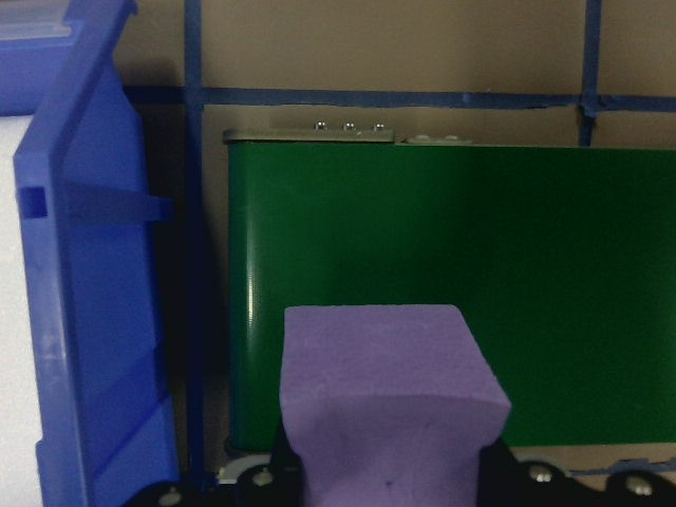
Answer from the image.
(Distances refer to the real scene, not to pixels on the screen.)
For the log: distance between the spot at pixel [53, 184] and the spot at pixel [389, 144]? -> I get 13.7 centimeters.
For the log: distance between the spot at pixel [18, 266] and the spot at pixel [507, 78]? -> I get 29.8 centimeters.
For the log: distance between the spot at pixel [501, 324] and the spot at pixel [85, 164]? -> I get 19.6 centimeters.
If I'm looking through this camera, how far away is the spot at pixel [18, 266]? -> Depth: 26.0 centimeters.
Give me the range from the camera to the spot at pixel [470, 233]. -> Close to 23.3 centimeters.
